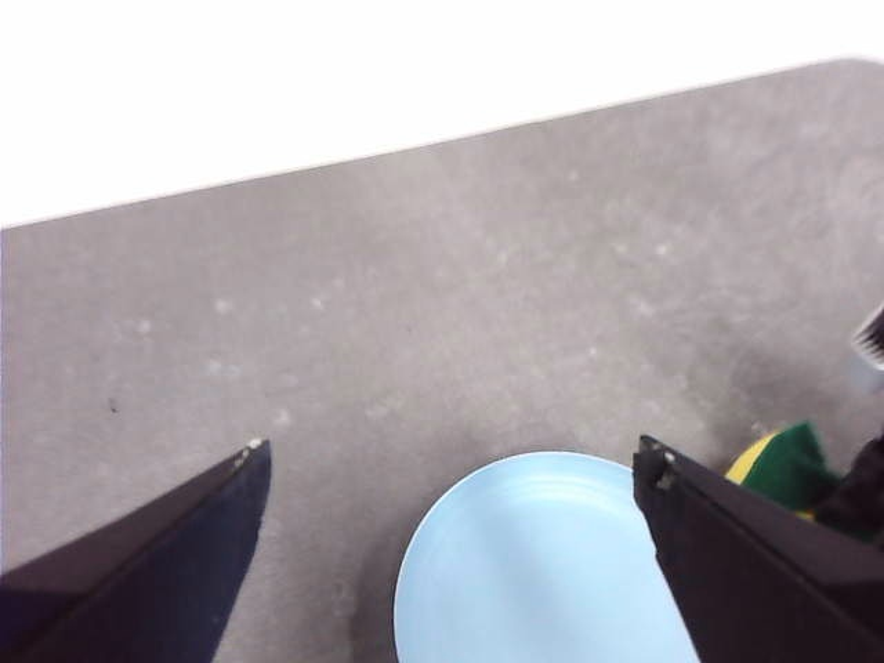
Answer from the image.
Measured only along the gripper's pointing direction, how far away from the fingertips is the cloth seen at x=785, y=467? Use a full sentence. In the pointing direction, the distance still to close between the jaws and the cloth seen at x=785, y=467 is 20.9 centimetres.
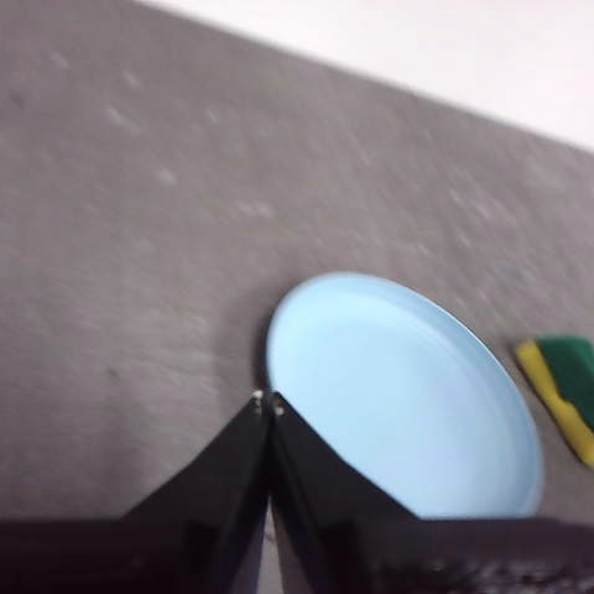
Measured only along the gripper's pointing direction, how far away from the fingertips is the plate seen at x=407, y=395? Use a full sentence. In the pointing direction, the distance still to close between the jaws and the plate seen at x=407, y=395 is 23.1 centimetres.
